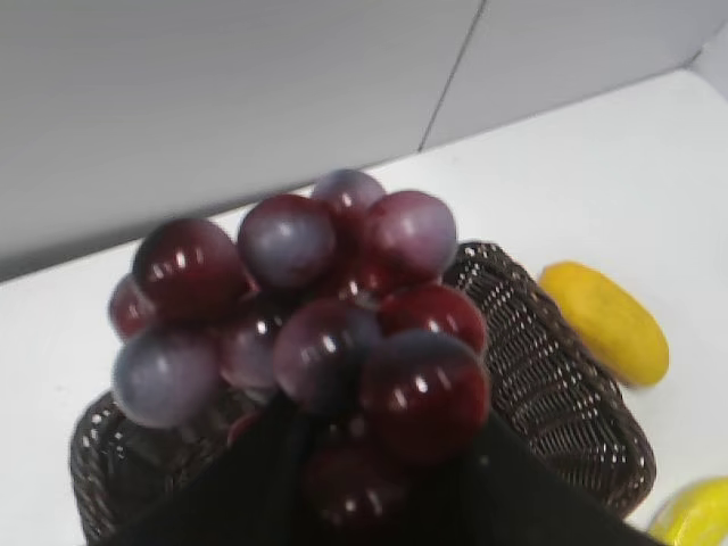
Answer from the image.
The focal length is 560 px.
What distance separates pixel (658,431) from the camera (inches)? Approximately 20.7 inches.
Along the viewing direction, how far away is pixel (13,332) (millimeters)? Approximately 393 millimeters.
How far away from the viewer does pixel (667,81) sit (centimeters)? Approximately 77.9 centimeters.
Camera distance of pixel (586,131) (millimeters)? Approximately 699 millimeters.
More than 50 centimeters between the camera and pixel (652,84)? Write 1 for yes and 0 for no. 1
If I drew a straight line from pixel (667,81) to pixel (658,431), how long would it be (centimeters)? Approximately 49.9 centimeters.
